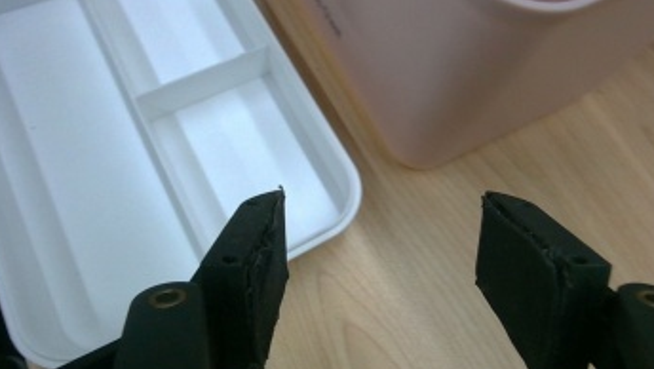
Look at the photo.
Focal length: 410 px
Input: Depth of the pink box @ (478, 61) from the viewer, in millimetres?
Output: It's 143 millimetres away.
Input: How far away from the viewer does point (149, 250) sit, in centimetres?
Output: It's roughly 21 centimetres from the lens.
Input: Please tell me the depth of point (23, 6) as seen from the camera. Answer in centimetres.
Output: Approximately 25 centimetres.
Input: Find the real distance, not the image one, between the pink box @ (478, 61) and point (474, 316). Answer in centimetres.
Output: The distance is about 13 centimetres.
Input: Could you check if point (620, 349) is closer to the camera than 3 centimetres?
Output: no
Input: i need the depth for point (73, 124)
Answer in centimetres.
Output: Its depth is about 23 centimetres.
